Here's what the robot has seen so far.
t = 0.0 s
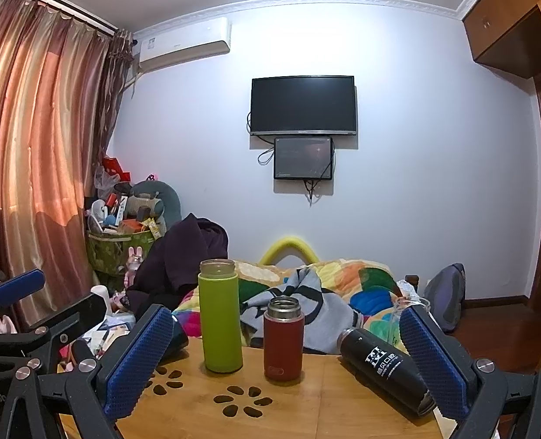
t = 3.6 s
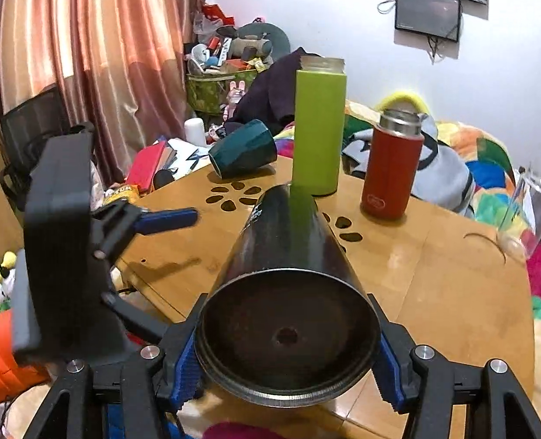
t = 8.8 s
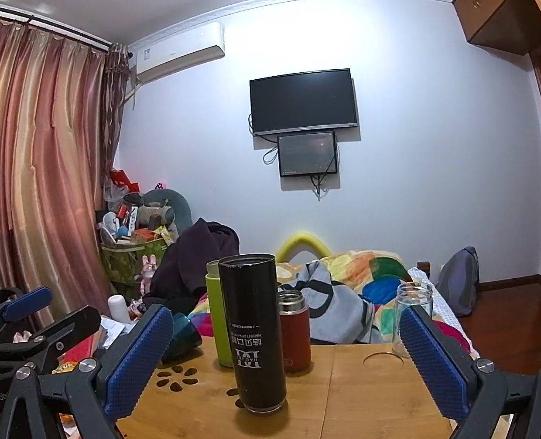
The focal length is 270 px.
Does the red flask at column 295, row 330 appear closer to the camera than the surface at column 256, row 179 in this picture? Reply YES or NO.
YES
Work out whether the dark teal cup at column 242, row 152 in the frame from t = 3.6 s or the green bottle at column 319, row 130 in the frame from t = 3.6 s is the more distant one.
The dark teal cup
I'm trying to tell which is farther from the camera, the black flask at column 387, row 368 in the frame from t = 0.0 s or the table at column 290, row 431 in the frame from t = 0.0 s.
The black flask
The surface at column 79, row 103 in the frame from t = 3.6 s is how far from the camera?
Approx. 1.30 m
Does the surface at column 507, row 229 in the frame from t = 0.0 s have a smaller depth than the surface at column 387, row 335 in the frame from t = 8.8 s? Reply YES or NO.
NO
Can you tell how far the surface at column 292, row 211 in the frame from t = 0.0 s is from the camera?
Approx. 1.89 m
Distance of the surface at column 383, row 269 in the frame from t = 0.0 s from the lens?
Approx. 1.03 m
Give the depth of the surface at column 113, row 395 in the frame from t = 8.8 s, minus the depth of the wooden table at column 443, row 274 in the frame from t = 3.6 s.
-0.17 m
